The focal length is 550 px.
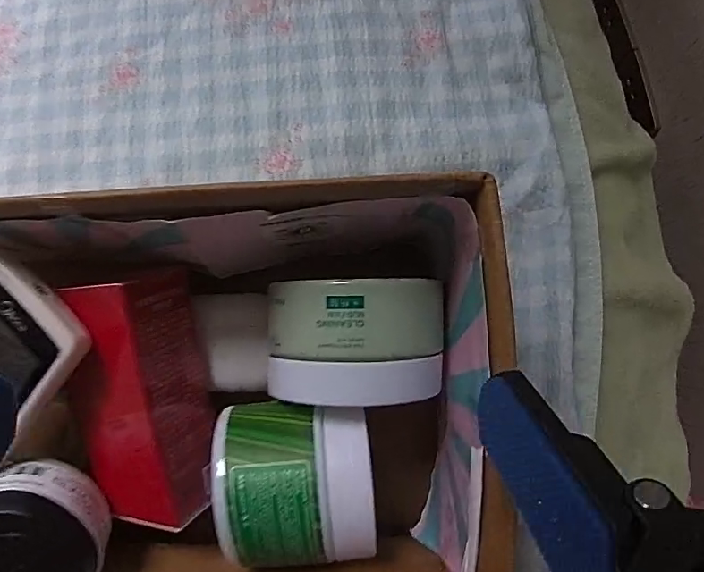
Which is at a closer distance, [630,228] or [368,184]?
[368,184]

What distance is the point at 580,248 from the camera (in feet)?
0.841

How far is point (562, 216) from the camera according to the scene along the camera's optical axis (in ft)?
0.830

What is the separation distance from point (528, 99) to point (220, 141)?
0.158 metres

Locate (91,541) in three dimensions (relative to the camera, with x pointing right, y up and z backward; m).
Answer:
(-0.091, -0.099, -0.175)

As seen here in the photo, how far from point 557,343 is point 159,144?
0.706 ft

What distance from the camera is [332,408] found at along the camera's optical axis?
195mm

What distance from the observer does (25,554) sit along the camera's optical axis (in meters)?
0.161

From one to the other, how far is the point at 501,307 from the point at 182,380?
0.124 meters

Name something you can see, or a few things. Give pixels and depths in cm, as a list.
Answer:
- pale green jar [355,339]: 18.6 cm
- red box [149,388]: 19.0 cm
- green-labelled jar [297,486]: 18.1 cm
- black-lidded jar [42,531]: 16.3 cm

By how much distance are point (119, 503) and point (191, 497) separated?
3.0cm

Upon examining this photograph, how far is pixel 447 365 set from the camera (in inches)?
8.46

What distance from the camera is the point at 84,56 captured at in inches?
10.03

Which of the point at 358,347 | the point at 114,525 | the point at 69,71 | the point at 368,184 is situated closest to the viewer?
the point at 368,184

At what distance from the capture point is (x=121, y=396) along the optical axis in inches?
7.42

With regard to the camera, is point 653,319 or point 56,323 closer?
point 56,323

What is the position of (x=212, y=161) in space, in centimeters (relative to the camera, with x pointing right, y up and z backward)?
(-6.7, 6.0, -25.6)

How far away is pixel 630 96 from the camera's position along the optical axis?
1.591ft
